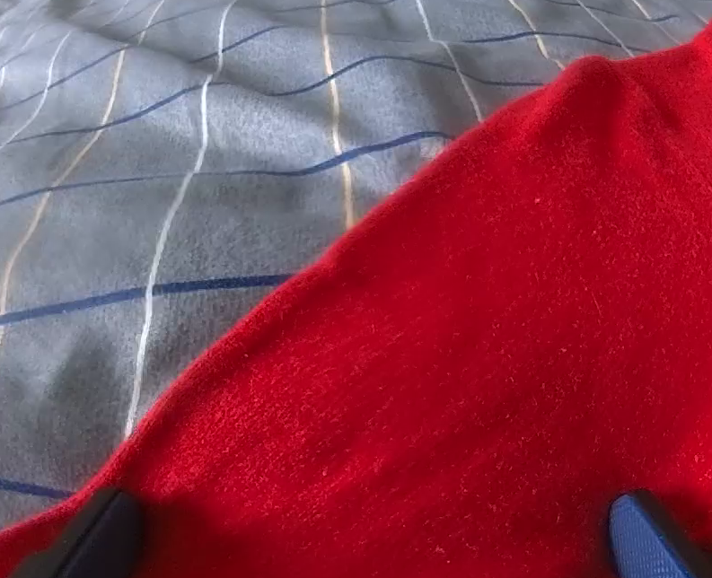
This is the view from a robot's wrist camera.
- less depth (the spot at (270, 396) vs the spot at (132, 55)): spot at (270, 396)
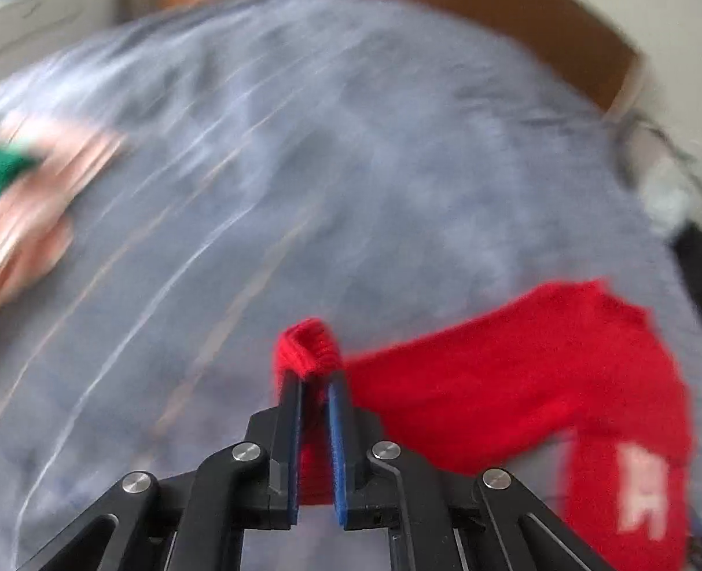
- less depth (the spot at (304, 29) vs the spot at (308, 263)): spot at (308, 263)
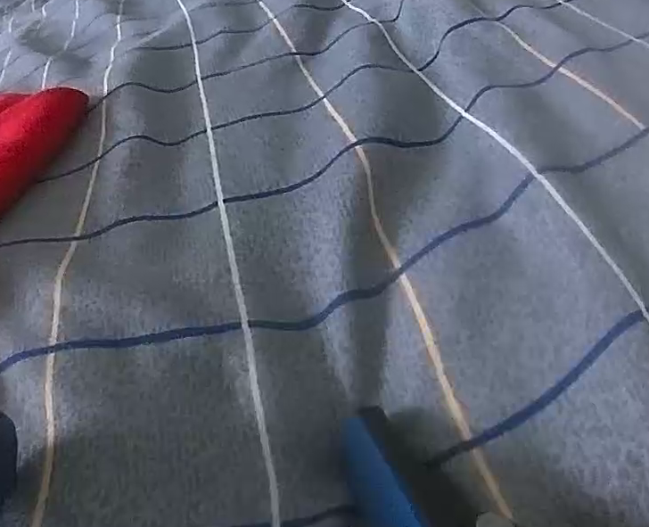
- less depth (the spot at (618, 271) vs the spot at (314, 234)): spot at (618, 271)
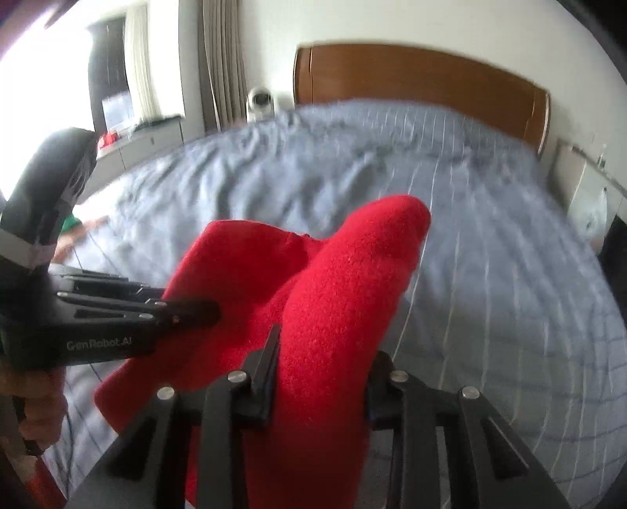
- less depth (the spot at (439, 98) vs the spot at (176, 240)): spot at (176, 240)
